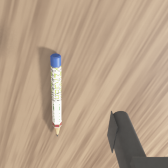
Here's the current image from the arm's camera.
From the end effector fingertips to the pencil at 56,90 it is 5.2 cm.
